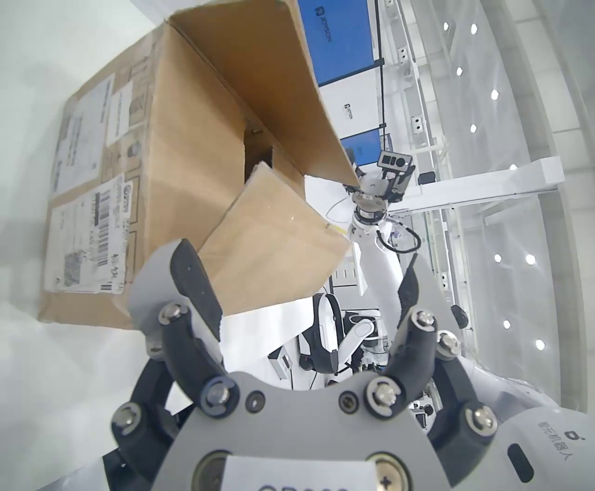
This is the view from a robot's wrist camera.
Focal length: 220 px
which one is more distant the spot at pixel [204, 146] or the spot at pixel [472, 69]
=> spot at pixel [472, 69]
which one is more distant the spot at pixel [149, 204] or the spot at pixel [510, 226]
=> spot at pixel [510, 226]
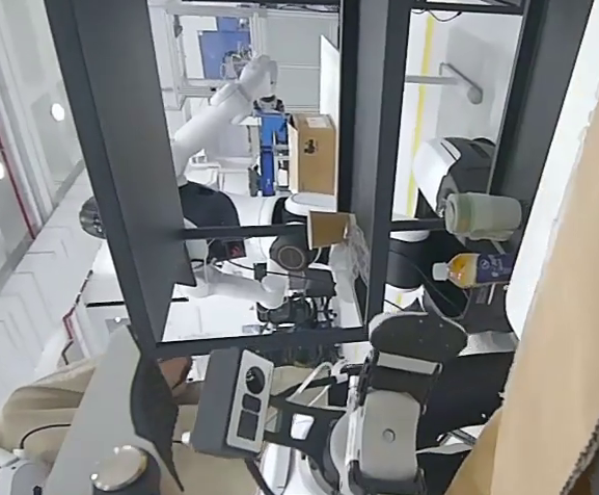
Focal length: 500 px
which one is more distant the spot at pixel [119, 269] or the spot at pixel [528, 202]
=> spot at pixel [528, 202]
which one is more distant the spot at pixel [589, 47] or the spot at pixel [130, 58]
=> spot at pixel [130, 58]
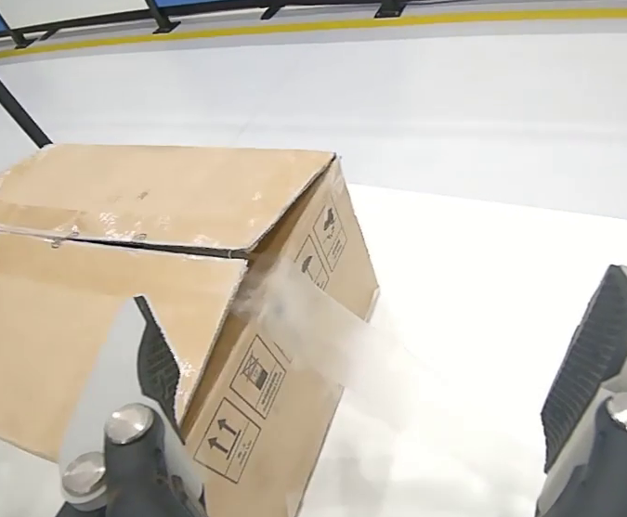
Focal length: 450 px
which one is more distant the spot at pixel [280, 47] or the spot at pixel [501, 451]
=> spot at pixel [280, 47]
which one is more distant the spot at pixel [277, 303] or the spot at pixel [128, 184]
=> spot at pixel [128, 184]
